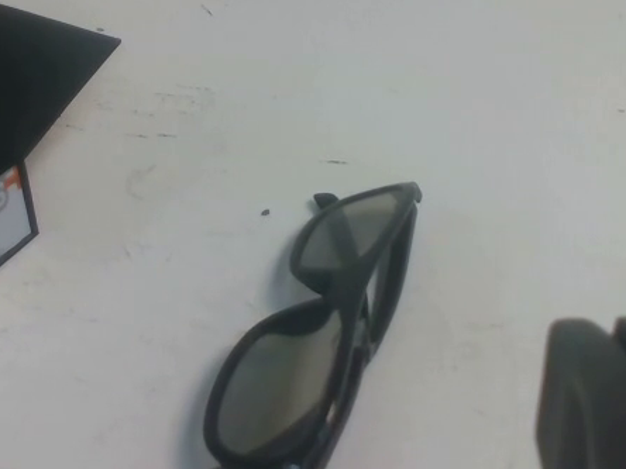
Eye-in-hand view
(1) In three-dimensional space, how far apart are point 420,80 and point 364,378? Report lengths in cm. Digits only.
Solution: 19.6
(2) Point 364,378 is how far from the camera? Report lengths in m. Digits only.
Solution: 0.283
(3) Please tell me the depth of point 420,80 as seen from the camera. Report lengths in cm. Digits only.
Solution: 42.9
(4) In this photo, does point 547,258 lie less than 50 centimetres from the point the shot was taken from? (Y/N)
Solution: Y.
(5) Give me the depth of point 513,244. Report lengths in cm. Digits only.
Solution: 33.8
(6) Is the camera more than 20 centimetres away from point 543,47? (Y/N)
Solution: Y.
